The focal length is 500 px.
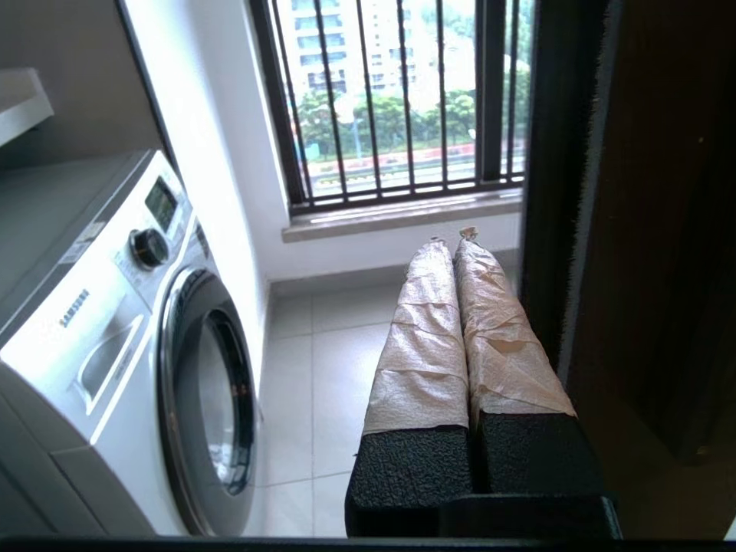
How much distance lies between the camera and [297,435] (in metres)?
1.46

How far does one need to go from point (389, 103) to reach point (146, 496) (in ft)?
5.17

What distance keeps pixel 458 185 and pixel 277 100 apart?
78.6 centimetres

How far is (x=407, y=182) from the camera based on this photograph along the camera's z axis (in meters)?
2.04

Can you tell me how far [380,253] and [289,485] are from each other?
979 millimetres

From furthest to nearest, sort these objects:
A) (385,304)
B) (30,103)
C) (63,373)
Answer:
1. (385,304)
2. (30,103)
3. (63,373)

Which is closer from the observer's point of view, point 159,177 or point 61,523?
point 61,523

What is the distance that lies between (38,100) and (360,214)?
1.20 meters

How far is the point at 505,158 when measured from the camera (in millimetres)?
2000

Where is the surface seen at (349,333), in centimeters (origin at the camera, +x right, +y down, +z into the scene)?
(-6.1, 21.3, 181.4)

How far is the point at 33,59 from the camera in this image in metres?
0.93

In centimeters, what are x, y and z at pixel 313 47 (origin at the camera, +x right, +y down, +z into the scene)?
(-18.0, -78.2, 172.9)

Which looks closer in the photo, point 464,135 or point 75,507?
point 75,507

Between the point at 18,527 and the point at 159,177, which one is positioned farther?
the point at 159,177

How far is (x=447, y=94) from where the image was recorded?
6.083 feet

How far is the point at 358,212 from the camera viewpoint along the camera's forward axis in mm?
1996

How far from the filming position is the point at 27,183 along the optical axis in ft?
2.80

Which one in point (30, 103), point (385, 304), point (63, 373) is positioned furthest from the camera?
point (385, 304)

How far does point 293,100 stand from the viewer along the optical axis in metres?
1.81

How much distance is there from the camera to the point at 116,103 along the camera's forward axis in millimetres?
982

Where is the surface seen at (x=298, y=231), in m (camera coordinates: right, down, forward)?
(-0.254, -0.167, 1.905)

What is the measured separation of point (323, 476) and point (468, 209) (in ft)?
3.75

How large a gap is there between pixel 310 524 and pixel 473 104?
153.6 cm
